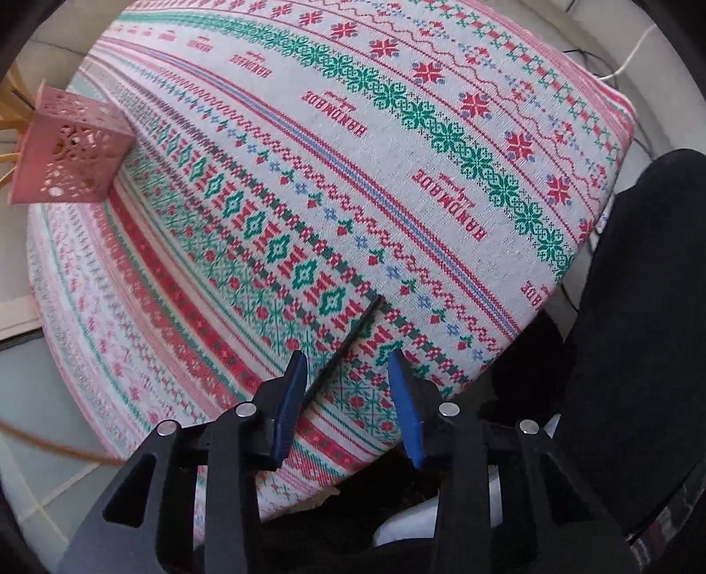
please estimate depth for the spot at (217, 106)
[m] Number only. 0.120
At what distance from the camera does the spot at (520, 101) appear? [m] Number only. 0.090
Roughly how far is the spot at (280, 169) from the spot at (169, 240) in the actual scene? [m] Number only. 0.084
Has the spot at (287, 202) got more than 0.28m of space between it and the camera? No.
